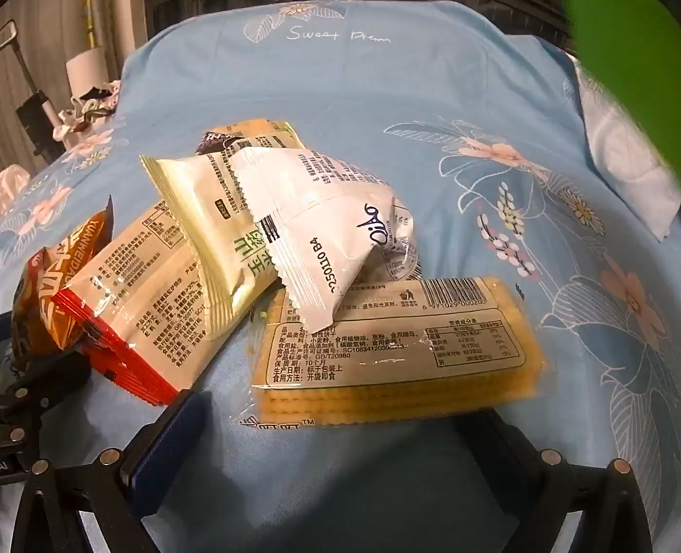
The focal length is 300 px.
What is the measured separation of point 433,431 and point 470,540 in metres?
0.045

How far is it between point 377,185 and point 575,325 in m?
0.137

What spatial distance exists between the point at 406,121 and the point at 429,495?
0.370 meters

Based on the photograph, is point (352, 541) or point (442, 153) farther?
point (442, 153)

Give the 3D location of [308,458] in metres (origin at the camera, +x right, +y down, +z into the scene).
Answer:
(-0.011, 0.061, 0.087)

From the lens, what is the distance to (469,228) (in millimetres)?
177

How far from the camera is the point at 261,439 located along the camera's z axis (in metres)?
0.091

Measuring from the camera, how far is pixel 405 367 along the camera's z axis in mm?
90

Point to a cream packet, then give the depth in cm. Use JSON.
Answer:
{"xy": [219, 238], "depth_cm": 10.7}

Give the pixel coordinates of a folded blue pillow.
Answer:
[625,156]

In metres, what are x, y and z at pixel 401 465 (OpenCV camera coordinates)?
(0.021, 0.064, 0.086)

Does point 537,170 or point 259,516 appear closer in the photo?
point 259,516

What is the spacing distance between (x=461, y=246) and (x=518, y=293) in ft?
0.143

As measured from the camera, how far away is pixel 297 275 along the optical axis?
0.343 ft

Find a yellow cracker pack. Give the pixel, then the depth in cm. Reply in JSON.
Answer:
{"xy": [398, 354], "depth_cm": 9.4}

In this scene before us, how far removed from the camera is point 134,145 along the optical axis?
296 mm

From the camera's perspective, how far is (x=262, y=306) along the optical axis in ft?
0.421

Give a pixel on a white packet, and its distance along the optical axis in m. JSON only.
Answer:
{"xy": [325, 228], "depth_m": 0.105}

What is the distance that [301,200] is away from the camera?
110 mm

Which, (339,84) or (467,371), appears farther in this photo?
(339,84)

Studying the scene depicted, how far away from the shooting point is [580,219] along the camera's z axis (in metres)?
0.215
